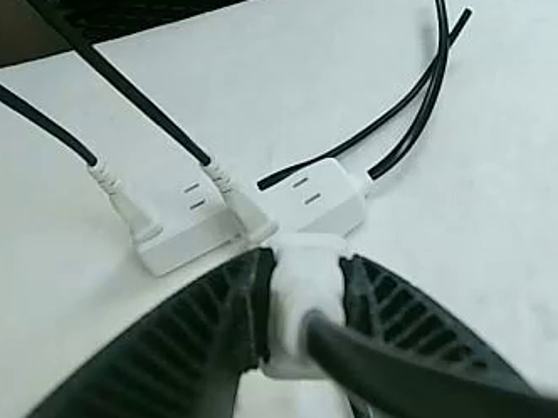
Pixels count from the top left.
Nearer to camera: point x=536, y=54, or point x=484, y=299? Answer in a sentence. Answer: Point x=484, y=299 is nearer the lens.
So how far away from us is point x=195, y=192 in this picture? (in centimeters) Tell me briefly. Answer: 32.6 cm.
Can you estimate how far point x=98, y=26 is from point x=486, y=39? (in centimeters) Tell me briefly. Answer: Roughly 45.5 cm in a straight line.
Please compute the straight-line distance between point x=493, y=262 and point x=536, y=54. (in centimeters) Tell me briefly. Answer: Close to 10.6 cm.
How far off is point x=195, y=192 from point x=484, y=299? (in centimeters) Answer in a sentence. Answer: That's roughly 13.0 cm.
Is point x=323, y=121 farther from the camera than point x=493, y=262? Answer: Yes.
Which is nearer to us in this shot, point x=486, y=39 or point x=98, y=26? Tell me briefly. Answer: Point x=486, y=39, I think.
